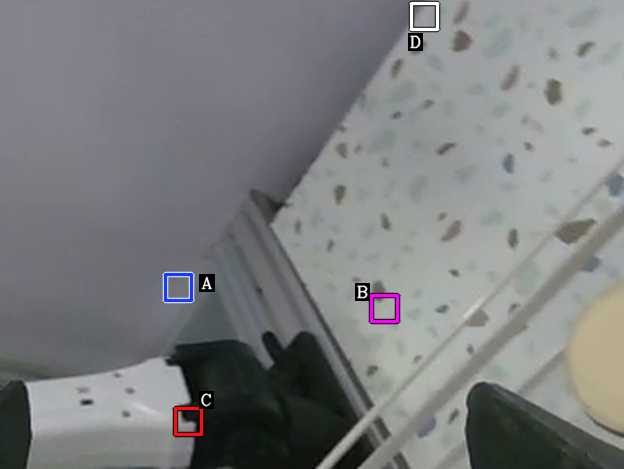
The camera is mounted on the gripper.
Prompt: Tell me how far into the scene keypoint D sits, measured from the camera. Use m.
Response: 0.680

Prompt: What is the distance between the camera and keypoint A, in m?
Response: 0.835

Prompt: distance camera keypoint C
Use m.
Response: 0.481

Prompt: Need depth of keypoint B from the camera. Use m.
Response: 0.608

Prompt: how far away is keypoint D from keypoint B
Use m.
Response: 0.258

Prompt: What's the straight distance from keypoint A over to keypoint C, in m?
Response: 0.366

